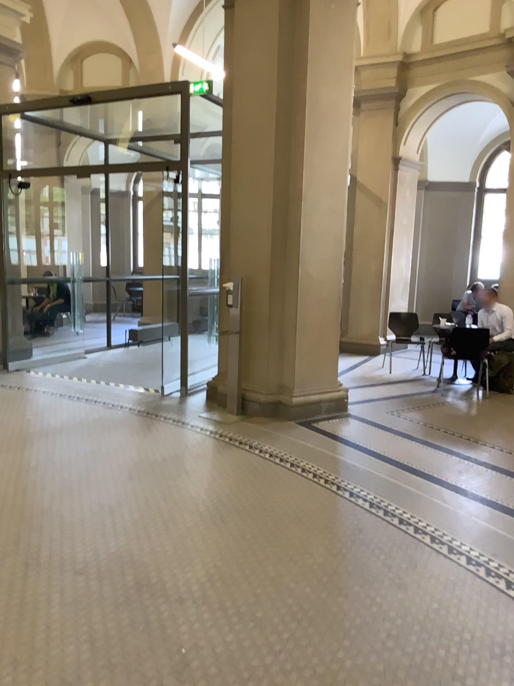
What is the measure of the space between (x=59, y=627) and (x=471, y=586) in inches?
73.8

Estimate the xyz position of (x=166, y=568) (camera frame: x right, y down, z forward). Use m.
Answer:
(-0.45, 1.12, 2.80)

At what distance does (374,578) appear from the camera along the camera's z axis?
2.75 meters

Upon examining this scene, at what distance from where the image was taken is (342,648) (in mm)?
2260

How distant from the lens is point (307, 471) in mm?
4156

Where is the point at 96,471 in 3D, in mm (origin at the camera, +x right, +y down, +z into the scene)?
(-1138, 918, 4004)

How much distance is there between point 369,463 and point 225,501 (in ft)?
4.34

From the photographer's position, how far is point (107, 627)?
236 centimetres

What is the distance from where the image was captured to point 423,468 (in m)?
4.28

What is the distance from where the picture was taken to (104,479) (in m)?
3.87

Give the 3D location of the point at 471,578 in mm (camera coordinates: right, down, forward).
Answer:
(1043, 1163, 2785)

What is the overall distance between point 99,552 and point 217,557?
61 centimetres

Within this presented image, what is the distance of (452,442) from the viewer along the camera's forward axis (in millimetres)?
4902

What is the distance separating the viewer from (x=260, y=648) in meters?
2.25

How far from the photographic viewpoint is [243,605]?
8.23 ft
